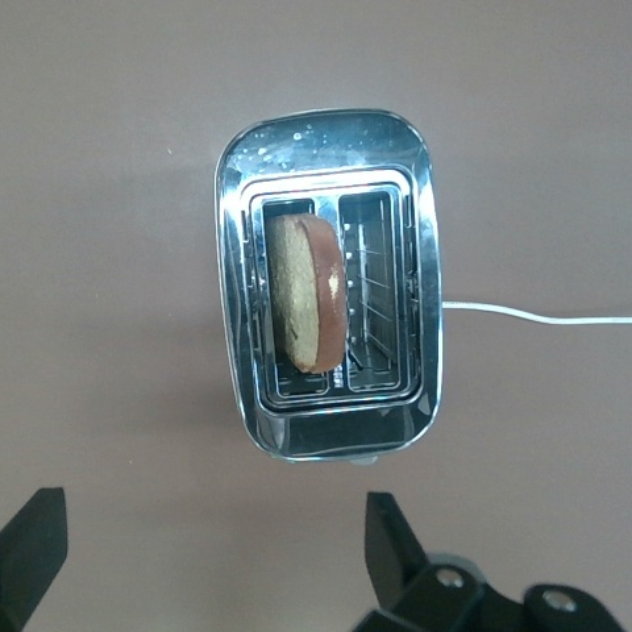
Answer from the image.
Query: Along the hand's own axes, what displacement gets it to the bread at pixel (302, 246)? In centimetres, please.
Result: 4 centimetres to the right / 9 centimetres up / 17 centimetres forward.
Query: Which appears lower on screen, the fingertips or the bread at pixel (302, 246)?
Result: The fingertips.
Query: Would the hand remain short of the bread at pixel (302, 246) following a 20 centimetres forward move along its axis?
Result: No.
